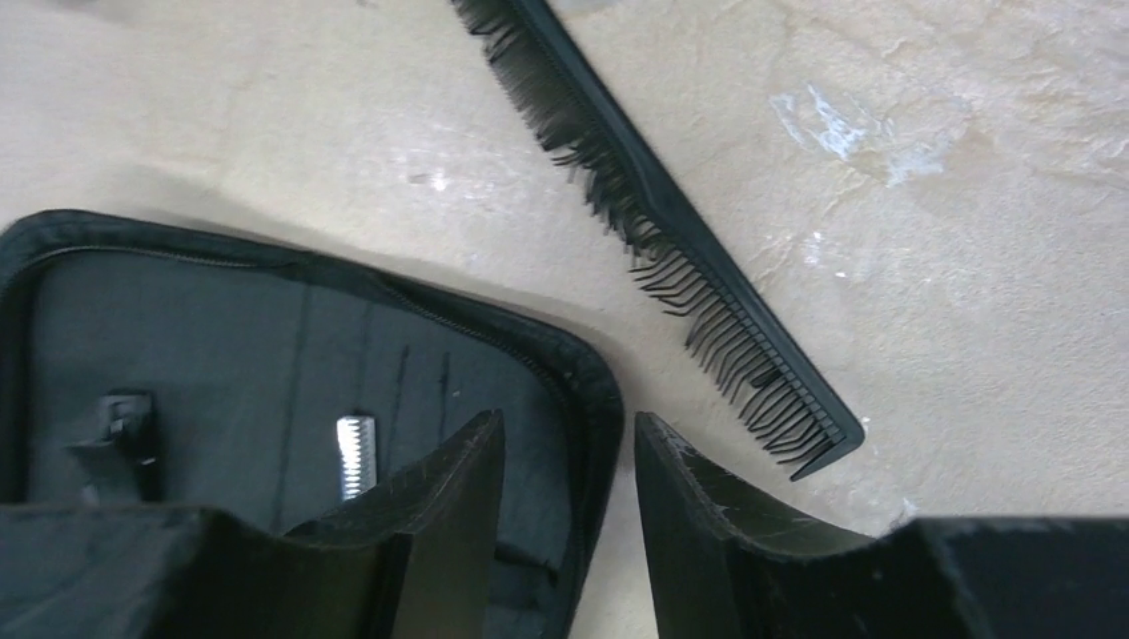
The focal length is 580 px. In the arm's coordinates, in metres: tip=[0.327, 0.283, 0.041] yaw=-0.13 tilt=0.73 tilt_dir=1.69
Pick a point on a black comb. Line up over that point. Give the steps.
Black comb: pixel (742, 346)
Where the gripper would land: (582, 412)
Gap right in the image ≈ 0.044 m
Gap up in the image ≈ 0.019 m
Image right, in the arm's axes = (cos(yaw), sin(yaw)) = (cos(-0.13), sin(-0.13)) = (0.992, -0.130)
Image up, in the arm's axes = (-sin(yaw), cos(yaw)) = (0.130, 0.992)
Move = gap right · image right + gap up · image up = 0.044 · (0.992, -0.130) + 0.019 · (0.130, 0.992) = (0.046, 0.013) m
New position = tip + move = (0.327, 0.283) + (0.046, 0.013) = (0.373, 0.296) m
Distance to move = √(0.046² + 0.013²) = 0.048 m
Already lined up (within 0.02 m)? 0.048 ≥ 0.02, so no
